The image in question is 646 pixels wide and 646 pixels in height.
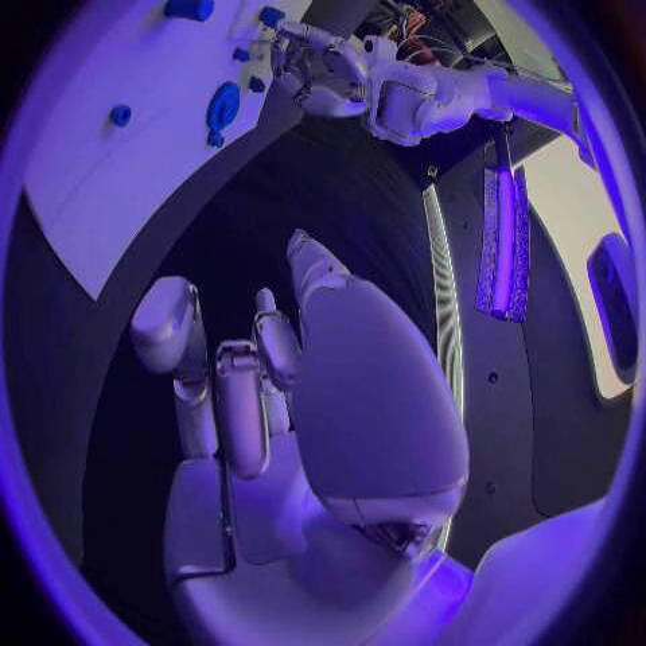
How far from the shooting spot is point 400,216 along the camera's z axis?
5.277ft

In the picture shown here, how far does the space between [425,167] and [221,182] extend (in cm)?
326.2

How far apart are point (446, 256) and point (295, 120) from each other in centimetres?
197.0

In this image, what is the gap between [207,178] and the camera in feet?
0.887

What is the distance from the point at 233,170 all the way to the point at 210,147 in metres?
0.161

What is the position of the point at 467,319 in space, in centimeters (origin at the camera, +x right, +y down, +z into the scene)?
(134.2, -3.2, 131.1)

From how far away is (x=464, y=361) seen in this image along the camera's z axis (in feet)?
3.977

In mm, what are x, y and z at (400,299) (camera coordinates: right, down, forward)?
(587, -140, 1217)

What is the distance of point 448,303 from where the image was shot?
1.518 metres

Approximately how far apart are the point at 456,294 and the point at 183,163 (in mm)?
2036

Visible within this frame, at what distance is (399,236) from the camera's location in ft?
4.802

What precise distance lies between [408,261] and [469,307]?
68.4 centimetres

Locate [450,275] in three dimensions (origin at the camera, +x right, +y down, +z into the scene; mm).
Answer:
(1404, -415, 1613)

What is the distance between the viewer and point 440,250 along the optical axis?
1.826m

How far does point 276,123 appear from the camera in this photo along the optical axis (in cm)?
40.4

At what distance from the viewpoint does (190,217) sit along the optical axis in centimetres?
28.0

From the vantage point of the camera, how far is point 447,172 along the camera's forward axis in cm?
211.2
